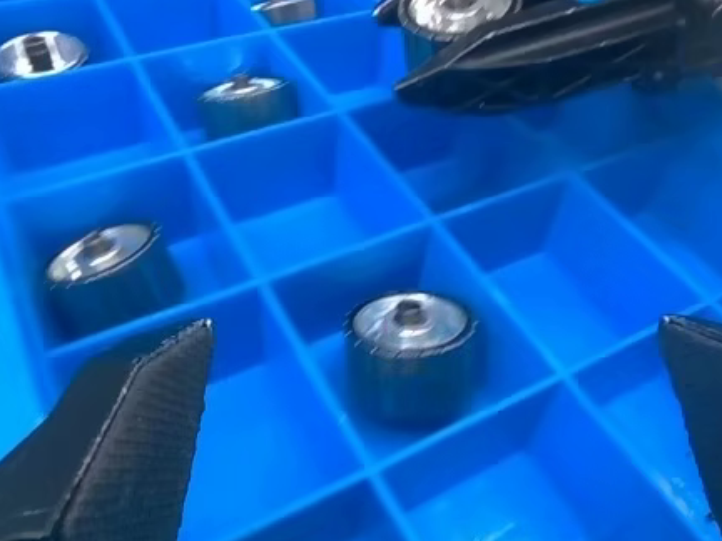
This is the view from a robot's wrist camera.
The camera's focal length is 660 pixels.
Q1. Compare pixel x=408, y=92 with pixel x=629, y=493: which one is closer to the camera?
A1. pixel x=629, y=493

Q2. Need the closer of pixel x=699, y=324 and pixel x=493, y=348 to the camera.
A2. pixel x=699, y=324

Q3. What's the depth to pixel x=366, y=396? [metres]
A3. 0.174

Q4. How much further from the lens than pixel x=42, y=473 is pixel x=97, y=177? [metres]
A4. 0.122

